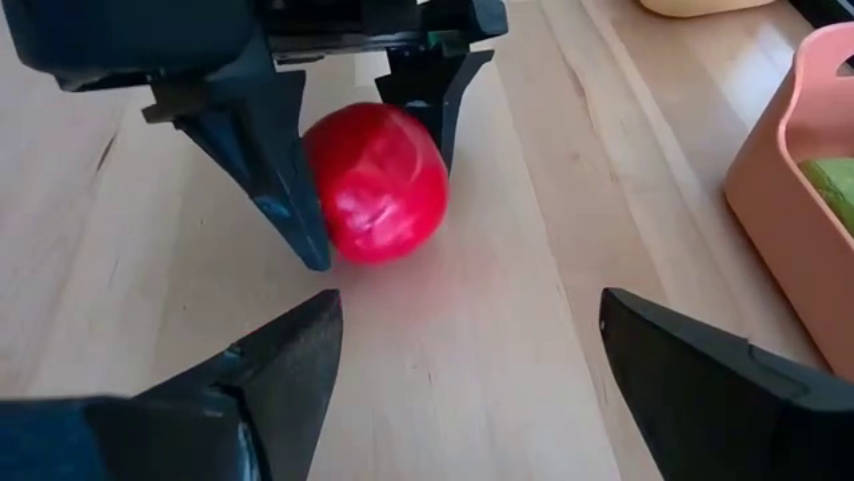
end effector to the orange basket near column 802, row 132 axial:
13.9 centimetres
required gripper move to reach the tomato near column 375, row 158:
3.1 centimetres to the left, 2.6 centimetres up, 7.4 centimetres forward
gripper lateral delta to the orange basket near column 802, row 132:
18.8 centimetres to the right
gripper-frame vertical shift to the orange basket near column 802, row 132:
2.9 centimetres up
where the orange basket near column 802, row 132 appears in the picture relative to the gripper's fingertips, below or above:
above
